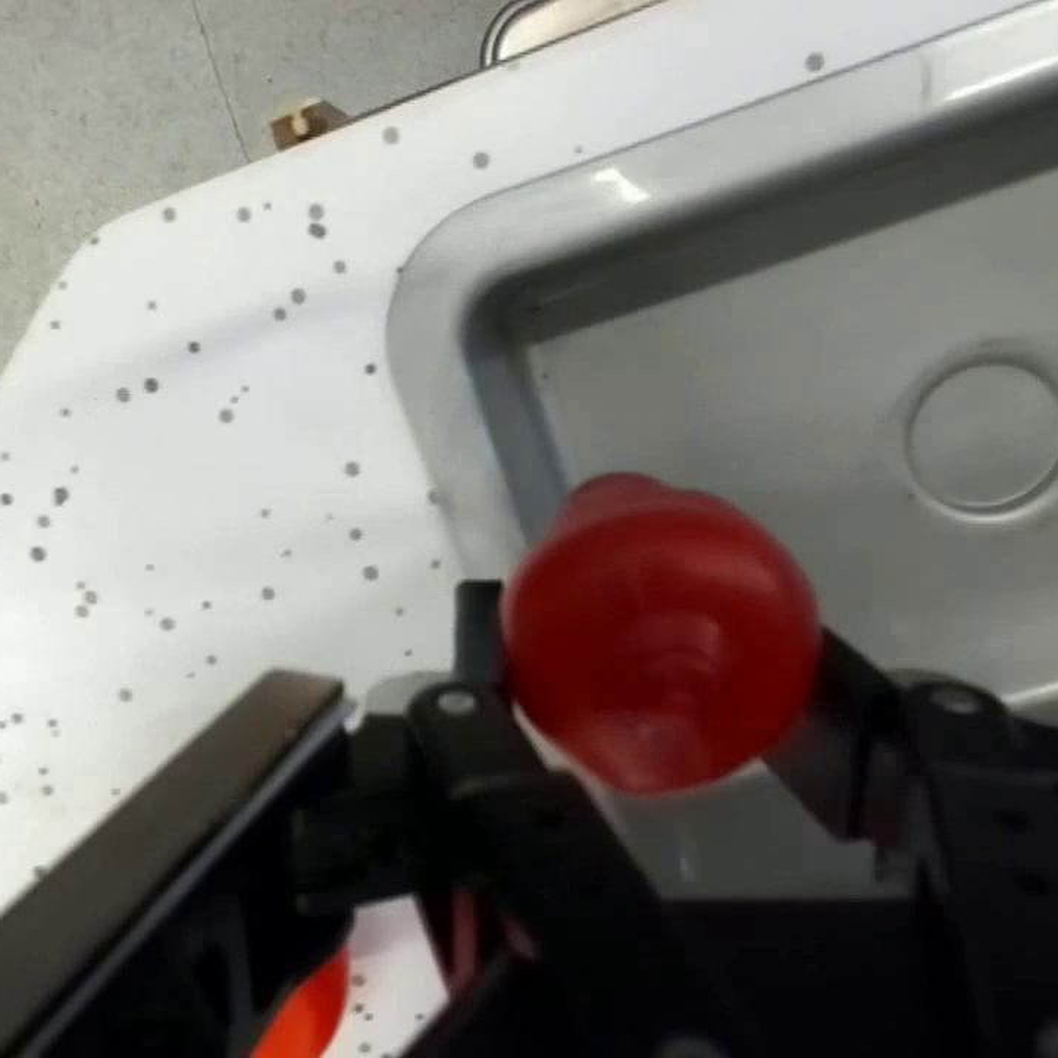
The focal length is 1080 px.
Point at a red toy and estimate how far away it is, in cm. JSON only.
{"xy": [664, 626], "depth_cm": 13.0}
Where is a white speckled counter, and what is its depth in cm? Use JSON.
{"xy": [200, 515], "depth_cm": 22.7}
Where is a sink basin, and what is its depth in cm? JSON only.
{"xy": [757, 366], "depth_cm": 27.0}
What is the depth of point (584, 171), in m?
0.201
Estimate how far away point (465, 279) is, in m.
0.206
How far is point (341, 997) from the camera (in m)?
0.256
